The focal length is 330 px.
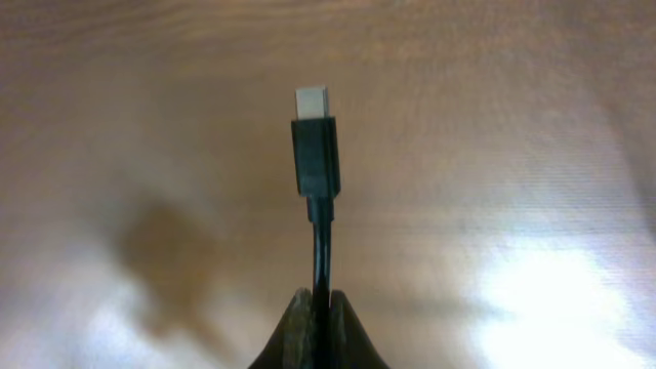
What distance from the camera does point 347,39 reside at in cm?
21.2

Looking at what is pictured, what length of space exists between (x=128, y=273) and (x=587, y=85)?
0.373 m

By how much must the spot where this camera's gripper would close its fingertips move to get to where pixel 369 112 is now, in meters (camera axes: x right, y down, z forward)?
(0.030, -0.083, 0.129)

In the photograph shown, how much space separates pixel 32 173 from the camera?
275mm

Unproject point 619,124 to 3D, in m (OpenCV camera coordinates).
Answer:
(0.183, -0.037, 0.205)

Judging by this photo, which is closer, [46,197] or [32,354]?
[46,197]

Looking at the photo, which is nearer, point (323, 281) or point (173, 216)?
point (323, 281)

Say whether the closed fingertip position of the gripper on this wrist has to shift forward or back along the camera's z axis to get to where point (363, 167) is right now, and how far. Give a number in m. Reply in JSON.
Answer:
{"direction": "forward", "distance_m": 0.141}

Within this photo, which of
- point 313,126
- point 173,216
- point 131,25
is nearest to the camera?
point 313,126

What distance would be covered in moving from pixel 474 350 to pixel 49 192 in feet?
1.232

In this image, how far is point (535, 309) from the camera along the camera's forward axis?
249mm

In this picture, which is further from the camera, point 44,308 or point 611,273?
point 44,308

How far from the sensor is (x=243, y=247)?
10.53 inches

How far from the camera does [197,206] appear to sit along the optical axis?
0.263 meters

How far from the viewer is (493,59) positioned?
204 mm

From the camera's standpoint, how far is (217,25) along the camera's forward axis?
22.1cm

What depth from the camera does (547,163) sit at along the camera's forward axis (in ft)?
0.713

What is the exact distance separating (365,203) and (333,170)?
15.9cm

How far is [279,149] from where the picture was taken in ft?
0.786

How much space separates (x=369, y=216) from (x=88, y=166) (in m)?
0.228

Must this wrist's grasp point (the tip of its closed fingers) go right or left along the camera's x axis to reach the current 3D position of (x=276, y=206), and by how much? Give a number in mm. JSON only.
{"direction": "left", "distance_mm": 37}

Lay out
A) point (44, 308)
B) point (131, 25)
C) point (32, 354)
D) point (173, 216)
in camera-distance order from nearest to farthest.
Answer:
point (131, 25)
point (173, 216)
point (44, 308)
point (32, 354)

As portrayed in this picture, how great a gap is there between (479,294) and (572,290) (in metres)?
0.065

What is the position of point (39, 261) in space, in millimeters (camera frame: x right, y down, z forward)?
(-262, 72, 302)

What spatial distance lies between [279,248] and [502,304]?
177 mm

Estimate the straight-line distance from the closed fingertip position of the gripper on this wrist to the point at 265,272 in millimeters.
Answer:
187

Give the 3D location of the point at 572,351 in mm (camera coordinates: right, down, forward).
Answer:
(191, 129, 255)
